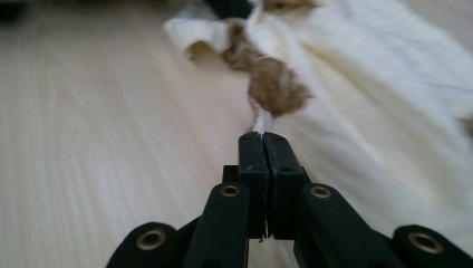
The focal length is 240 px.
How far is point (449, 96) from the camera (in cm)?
14.5
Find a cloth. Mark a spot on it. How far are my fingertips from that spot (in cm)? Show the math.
Where the fingertips would meet: pixel (255, 152), depth ≈ 11.2 cm
Cloth: pixel (376, 134), depth ≈ 13.8 cm
Forward = object depth - fingertip depth = 13.8 - 11.2 = 2.6 cm
Right of the fingertips ≈ 7.2 cm
Down from the fingertips ≈ -0.8 cm
Total distance = √(forward² + right² + down²) = √(2.6² + 7.2² + (-0.8)²) = 7.7 cm
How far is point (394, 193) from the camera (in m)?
0.123
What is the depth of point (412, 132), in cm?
13.7
